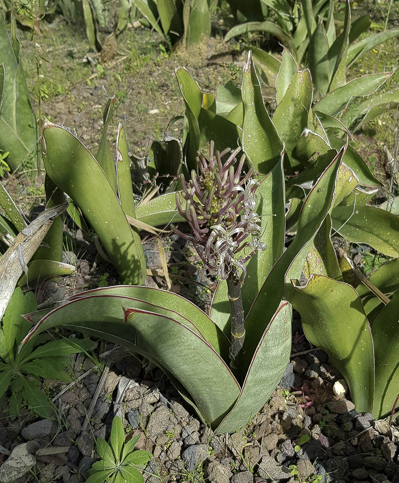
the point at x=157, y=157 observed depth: 164 centimeters
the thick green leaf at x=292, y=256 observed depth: 107 centimeters
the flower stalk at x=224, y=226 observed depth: 90 centimeters
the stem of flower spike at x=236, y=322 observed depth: 103 centimeters
